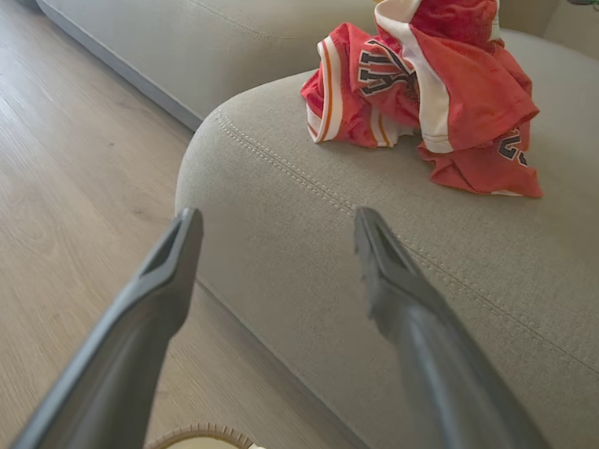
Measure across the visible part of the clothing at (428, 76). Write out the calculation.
Physical span ≈ 19.0 cm
Edge pixels: (319, 56), (531, 95)
Span in pixels = sqrt((531 - 319)^2 + (95 - 56)^2) = 216 px
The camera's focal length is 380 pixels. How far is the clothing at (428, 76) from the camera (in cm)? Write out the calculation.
Depth = focal length * physical span / span in pixels = 380 * 19.0 / 216 = 33.4 cm
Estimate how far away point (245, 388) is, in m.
0.516
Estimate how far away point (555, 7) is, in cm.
110.6
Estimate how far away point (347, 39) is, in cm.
37.0
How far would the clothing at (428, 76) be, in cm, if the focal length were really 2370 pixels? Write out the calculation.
Depth = focal length * physical span / span in pixels = 2370 * 19.0 / 216 = 208.5 cm
